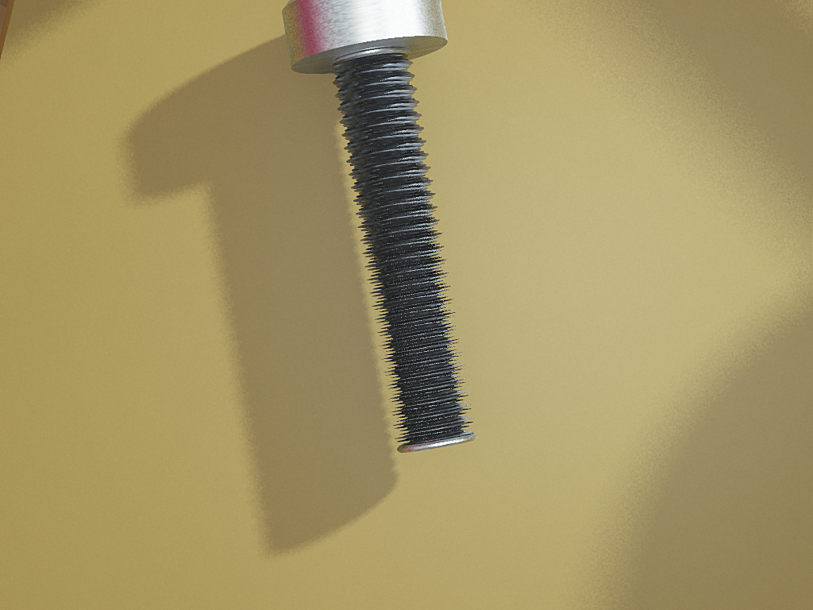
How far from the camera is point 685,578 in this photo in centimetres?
45.0

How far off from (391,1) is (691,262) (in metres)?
0.101

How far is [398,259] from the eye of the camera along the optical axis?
0.426 m

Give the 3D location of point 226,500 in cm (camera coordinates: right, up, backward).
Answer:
(-4.5, -4.9, -45.1)

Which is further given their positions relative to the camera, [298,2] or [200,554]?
[200,554]

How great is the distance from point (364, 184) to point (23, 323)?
0.094 meters

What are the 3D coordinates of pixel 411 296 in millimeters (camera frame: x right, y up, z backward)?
(1, 2, -427)

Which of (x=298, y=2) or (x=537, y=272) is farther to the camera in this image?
(x=537, y=272)

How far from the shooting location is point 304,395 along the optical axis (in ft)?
1.483

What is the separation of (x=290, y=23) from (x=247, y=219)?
0.053 metres

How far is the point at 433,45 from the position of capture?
438mm

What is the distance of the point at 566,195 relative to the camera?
0.454m

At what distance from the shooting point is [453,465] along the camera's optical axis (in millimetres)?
451

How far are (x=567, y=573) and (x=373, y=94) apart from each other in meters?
0.127

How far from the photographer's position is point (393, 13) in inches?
16.47

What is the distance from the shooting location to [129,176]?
1.490ft

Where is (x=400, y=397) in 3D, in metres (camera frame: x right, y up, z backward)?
(-0.001, -0.022, -0.427)

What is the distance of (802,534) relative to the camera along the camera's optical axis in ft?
1.478

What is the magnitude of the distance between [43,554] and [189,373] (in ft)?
0.188

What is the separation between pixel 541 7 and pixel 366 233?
0.074 meters
